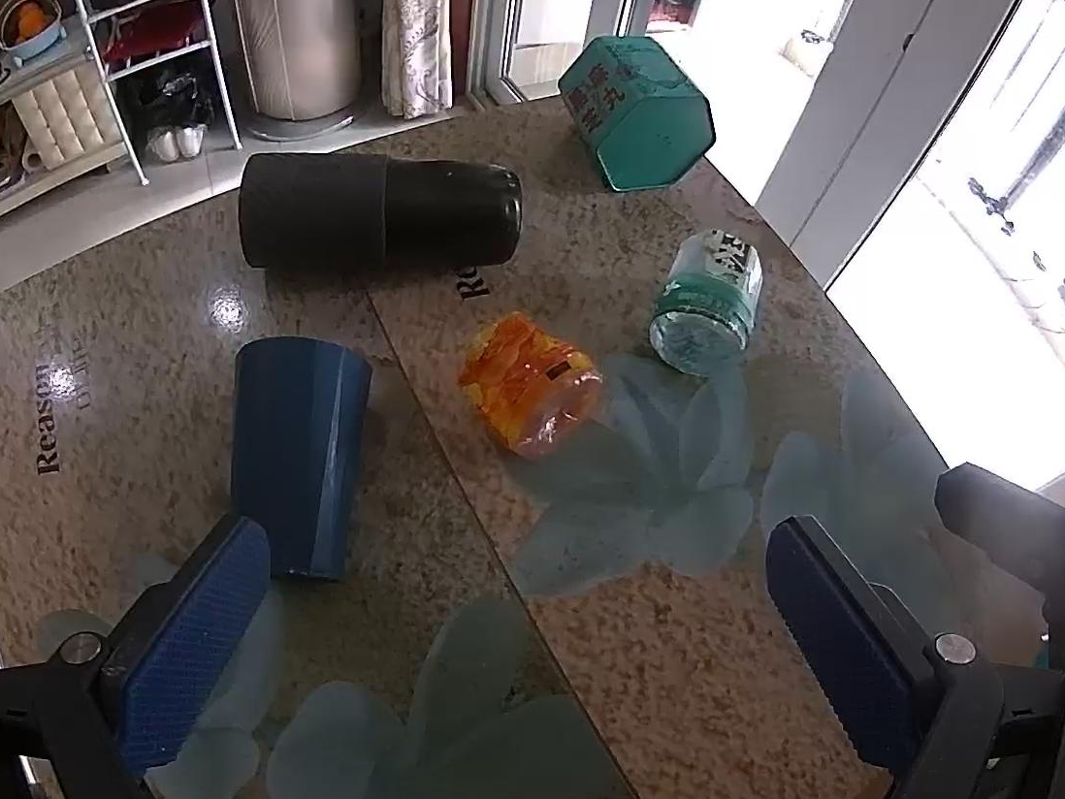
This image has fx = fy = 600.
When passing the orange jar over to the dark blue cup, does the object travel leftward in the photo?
yes
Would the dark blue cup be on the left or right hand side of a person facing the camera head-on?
right
